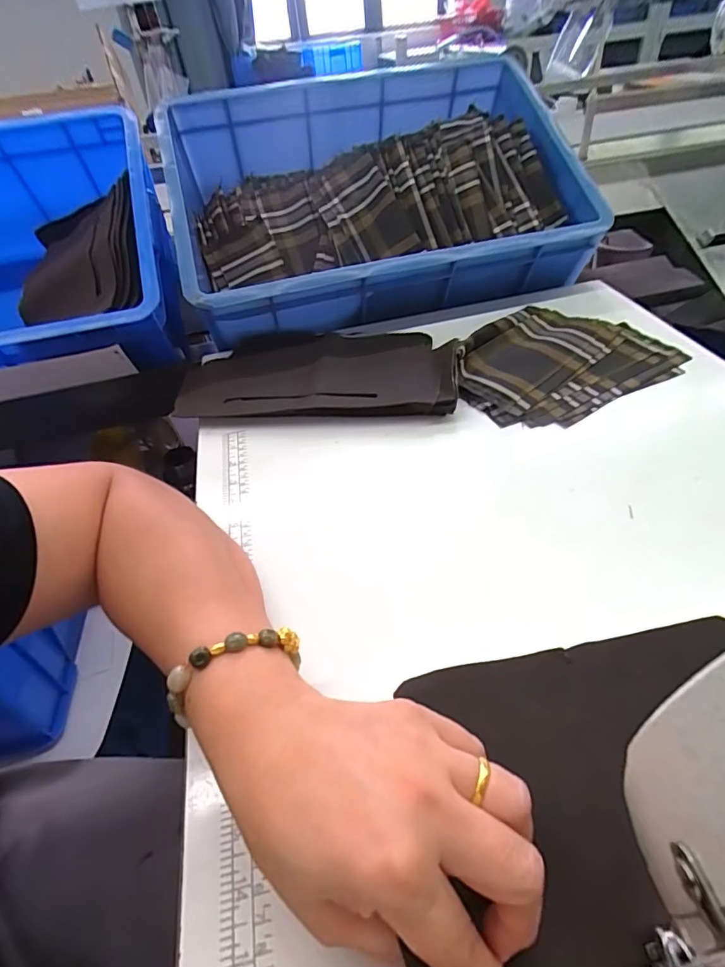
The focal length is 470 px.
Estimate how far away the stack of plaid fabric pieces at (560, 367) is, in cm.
50.9
